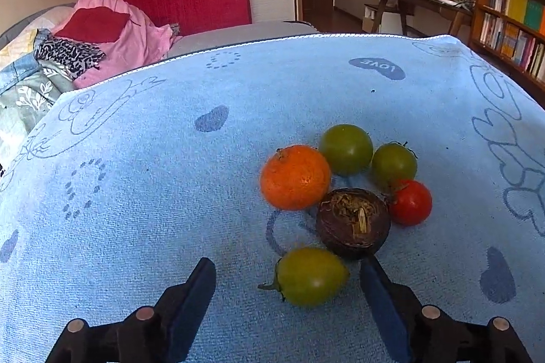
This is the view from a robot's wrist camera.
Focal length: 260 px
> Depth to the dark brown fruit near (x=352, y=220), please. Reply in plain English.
About 12.3 cm from the camera.
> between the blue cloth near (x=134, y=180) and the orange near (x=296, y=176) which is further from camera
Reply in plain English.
The blue cloth lies farther out.
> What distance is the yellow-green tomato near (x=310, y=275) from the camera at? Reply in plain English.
10.6 cm, roughly.
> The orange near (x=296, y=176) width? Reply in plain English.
My estimate is 3.9 cm.
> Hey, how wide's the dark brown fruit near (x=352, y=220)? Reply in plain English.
Close to 3.8 cm.
